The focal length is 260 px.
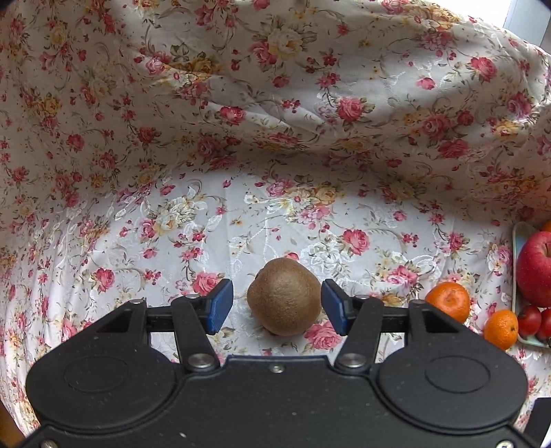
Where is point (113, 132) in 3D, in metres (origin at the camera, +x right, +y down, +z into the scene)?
(-0.203, -0.113, 0.255)

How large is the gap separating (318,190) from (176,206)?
0.474 feet

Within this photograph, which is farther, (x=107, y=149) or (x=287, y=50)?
(x=107, y=149)

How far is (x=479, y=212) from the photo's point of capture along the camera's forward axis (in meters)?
0.227

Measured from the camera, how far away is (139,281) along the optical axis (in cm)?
21.3

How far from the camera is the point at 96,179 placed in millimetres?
283

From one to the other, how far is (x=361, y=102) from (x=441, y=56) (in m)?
0.089

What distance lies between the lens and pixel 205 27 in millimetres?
178

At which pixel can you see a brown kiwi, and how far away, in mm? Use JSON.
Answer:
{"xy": [284, 297], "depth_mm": 164}

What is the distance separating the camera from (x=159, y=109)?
0.231m

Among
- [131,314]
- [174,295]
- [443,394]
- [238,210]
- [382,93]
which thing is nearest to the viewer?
[443,394]

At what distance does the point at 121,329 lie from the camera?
0.245 feet

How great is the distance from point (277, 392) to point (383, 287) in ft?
0.551

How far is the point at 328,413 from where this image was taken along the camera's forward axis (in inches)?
1.72

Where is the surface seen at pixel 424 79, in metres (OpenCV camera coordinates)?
(0.119, -0.118, 0.160)

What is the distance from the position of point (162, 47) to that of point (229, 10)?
0.236 ft

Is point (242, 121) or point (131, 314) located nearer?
point (131, 314)

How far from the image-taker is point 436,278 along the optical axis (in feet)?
0.653
